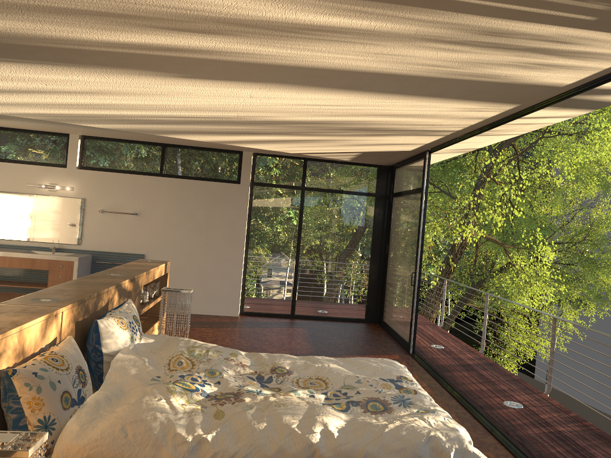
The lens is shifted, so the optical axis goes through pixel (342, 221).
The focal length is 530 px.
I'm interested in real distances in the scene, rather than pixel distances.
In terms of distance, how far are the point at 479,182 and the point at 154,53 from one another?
1141 cm

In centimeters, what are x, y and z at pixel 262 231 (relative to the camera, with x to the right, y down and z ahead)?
(-122, 15, 804)

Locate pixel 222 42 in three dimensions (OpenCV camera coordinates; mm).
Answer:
(-452, -677, 1999)

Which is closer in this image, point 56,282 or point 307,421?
point 307,421

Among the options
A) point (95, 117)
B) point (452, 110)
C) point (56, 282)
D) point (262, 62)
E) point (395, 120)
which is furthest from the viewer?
point (56, 282)

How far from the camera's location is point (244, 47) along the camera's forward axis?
2.07 m

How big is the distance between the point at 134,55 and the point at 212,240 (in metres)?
5.93

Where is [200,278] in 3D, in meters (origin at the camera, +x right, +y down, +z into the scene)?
(-2.11, 0.85, 7.81)

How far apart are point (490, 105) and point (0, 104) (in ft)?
9.73

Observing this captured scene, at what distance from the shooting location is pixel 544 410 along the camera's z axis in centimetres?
469

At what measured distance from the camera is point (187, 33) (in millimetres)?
1872

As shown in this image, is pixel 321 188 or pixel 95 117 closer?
pixel 95 117

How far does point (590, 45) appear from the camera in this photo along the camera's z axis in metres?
2.39

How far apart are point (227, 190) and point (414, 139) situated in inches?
141

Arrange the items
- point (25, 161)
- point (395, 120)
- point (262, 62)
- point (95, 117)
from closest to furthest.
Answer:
point (262, 62) < point (95, 117) < point (395, 120) < point (25, 161)

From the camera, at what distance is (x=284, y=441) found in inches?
87.2

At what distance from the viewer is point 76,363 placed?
7.89 ft

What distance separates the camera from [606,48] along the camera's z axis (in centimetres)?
245

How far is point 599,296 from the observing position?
1767cm

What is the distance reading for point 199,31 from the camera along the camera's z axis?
6.13 ft

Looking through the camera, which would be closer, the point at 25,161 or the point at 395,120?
the point at 395,120

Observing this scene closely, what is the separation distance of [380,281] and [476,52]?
6170mm

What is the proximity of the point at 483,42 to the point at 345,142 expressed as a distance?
9.73 feet
